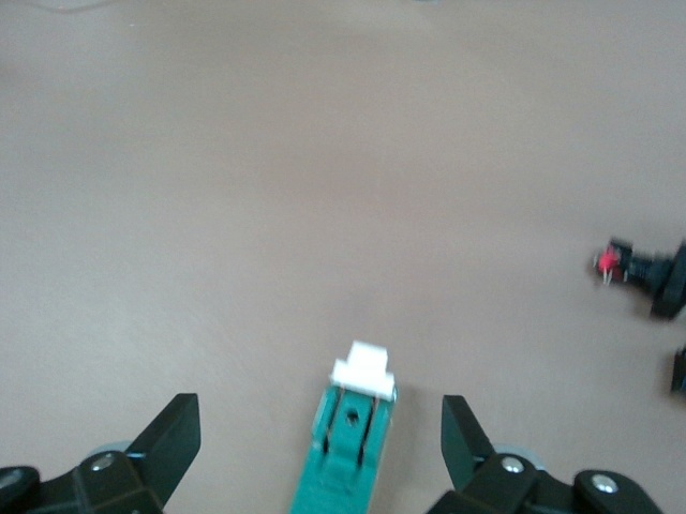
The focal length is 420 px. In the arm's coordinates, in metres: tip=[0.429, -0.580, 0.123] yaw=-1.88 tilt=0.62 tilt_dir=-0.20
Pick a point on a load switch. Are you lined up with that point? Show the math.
Load switch: at (352, 444)
Spot straight below the gripper: (341, 444)
Offset right in the picture ≈ 0.005 m
Offset up in the picture ≈ 0.000 m
Picture right, in the arm's axes = (cos(yaw), sin(yaw)) = (cos(-1.88), sin(-1.88)) = (-0.304, -0.953)
Picture up, in the arm's axes = (-sin(yaw), cos(yaw)) = (0.953, -0.304)
Move = offset right × picture right + offset up × picture up = 0.005 × (-0.304, -0.953) + 0.000 × (0.953, -0.304) = (-0.002, -0.005) m
New position = tip + move = (0.429, -0.580) + (-0.002, -0.005) = (0.427, -0.585) m
Length of the move = √((-0.002)² + (-0.005)²) = 0.005 m
Lined up (within 0.02 m)? 0.005 < 0.02, so yes
